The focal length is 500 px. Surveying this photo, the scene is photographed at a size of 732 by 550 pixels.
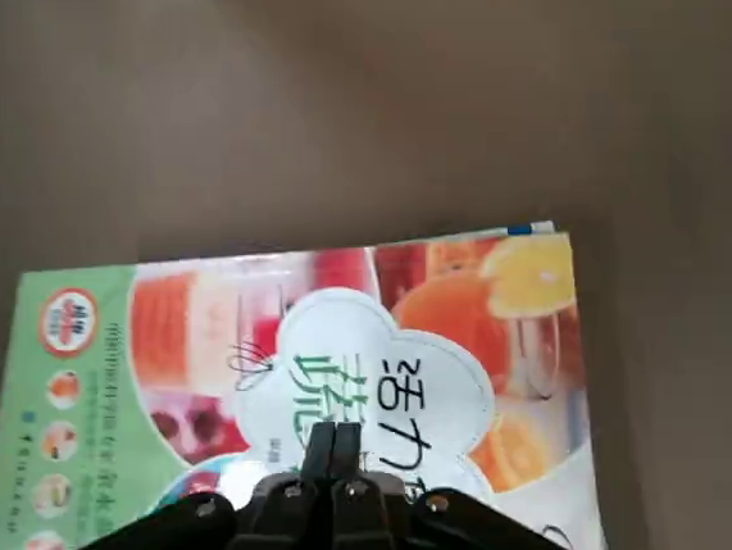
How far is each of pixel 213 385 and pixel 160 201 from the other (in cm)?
12.6

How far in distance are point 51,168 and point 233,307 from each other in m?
0.179

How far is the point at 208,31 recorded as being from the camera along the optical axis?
0.960 ft

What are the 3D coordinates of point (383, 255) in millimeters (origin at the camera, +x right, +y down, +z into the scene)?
(7, -8, 198)

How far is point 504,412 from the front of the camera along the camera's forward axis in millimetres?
180

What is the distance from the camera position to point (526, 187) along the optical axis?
0.242 metres

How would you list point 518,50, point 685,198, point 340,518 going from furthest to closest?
1. point 518,50
2. point 685,198
3. point 340,518

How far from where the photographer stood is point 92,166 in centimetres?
29.2

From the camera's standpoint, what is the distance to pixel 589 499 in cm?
17.3

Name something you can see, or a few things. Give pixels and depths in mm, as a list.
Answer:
- colourful cover (339, 332): 197 mm

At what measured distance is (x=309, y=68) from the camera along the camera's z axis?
0.904 feet

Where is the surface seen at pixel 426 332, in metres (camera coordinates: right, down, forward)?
(0.023, 0.022, 0.190)

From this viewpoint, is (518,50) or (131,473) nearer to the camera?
(131,473)

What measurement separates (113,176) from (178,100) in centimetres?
5.8

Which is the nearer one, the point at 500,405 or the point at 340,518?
the point at 340,518

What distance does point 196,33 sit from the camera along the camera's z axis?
0.293m

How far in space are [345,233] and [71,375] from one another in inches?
5.61

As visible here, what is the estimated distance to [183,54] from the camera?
0.960 ft
